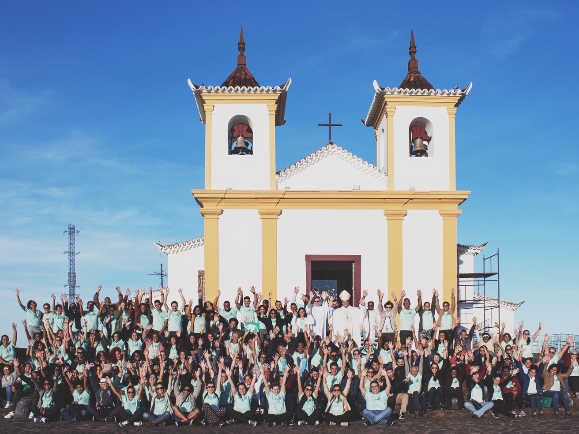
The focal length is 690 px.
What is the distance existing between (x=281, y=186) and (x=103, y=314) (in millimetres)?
6232

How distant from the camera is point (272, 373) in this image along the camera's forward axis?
12138mm

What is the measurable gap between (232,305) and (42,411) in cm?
636

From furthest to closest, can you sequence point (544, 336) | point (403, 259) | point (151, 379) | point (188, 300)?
point (188, 300)
point (403, 259)
point (544, 336)
point (151, 379)

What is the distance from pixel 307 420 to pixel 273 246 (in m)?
6.95

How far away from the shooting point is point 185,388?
11.8m

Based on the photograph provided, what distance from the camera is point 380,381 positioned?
39.7 feet

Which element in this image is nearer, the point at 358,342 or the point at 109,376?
the point at 109,376

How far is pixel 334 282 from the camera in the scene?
1991cm

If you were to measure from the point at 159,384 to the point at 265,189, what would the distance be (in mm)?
7808

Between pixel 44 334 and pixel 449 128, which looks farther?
pixel 449 128

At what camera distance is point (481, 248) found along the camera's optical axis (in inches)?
879

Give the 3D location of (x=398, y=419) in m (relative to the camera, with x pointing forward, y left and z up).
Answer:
(12.11, -1.91, -3.53)

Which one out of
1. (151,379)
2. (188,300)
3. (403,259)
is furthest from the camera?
(188,300)

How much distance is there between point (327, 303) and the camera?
15403 millimetres

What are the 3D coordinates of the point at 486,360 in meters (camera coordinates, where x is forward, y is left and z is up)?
(13.09, -3.72, -2.71)

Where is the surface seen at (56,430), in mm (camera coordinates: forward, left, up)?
(11047, 3732, -3421)

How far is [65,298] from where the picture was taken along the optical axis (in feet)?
47.8

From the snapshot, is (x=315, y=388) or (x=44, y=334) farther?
(x=44, y=334)

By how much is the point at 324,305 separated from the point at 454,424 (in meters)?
4.28

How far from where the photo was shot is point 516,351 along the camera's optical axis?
14193mm

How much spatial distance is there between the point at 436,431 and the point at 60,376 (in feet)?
21.8

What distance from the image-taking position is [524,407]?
503 inches
